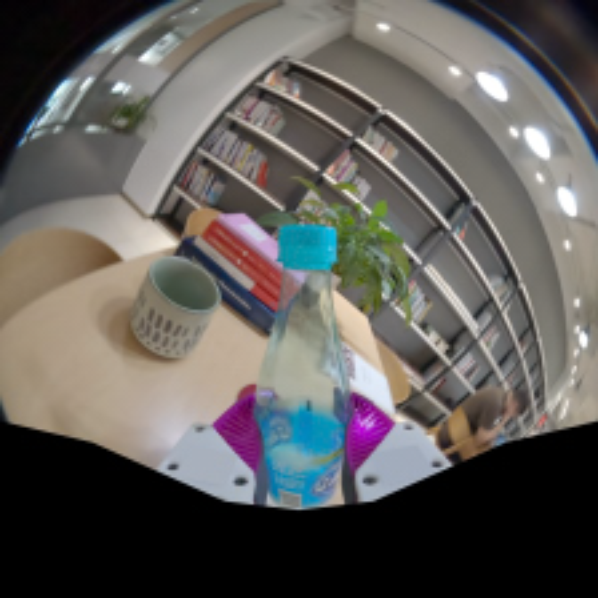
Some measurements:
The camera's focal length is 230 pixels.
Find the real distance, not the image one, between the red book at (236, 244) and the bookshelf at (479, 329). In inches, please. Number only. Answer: 100.3
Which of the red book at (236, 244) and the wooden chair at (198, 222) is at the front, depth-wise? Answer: red book
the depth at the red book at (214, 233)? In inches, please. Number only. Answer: 15.9
